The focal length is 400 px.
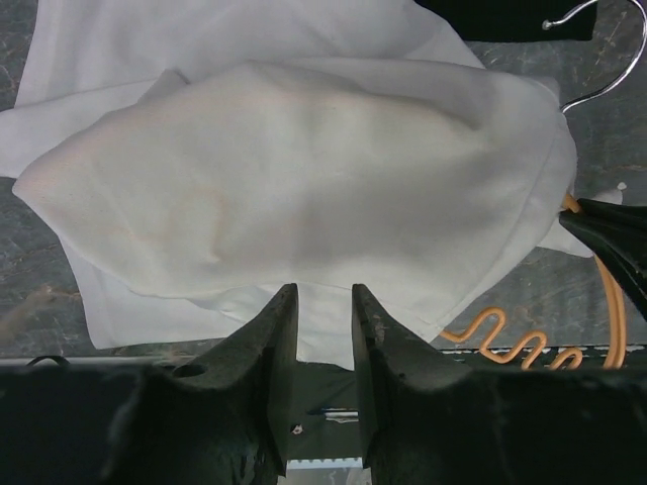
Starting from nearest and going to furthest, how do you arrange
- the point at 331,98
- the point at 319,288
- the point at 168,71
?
the point at 331,98 < the point at 319,288 < the point at 168,71

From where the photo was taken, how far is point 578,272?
34.8cm

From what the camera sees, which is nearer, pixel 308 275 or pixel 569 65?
pixel 308 275

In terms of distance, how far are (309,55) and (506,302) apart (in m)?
0.267

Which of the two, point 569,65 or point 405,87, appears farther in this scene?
point 569,65

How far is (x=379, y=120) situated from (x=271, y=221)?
7.2cm

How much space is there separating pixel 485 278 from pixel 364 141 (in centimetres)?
9.0

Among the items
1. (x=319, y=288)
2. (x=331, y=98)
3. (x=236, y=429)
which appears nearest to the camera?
(x=236, y=429)

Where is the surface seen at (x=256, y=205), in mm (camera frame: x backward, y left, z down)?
(-198, 37, -18)

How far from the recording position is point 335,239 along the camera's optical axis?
19.7 centimetres

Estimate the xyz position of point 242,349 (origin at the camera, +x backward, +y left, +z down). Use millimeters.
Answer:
(-87, 19, 24)

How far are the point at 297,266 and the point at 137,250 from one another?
0.262 feet

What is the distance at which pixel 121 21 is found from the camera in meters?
0.280

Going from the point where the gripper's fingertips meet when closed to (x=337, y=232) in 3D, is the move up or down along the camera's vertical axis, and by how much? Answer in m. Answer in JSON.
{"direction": "up", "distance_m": 0.024}

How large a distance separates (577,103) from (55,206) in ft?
1.184

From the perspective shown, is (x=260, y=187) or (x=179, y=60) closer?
(x=260, y=187)

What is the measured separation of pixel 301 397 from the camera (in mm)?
364

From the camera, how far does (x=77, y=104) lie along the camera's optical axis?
29.3cm

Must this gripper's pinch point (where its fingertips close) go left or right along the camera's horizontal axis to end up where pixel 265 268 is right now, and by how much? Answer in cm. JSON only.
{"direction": "left", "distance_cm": 3.0}

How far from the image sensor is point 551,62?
0.300 m

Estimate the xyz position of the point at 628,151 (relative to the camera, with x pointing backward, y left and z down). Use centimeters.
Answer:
(-32.1, -24.6, -7.5)

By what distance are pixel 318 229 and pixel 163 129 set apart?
0.090 meters

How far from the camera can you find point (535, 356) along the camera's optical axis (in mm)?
362

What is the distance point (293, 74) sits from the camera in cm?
19.4

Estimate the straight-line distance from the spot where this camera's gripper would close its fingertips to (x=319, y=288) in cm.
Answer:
6.3

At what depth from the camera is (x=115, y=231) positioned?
19.3 centimetres

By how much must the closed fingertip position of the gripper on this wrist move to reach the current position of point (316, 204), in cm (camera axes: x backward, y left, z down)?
(-4.8, 0.4, -3.8)
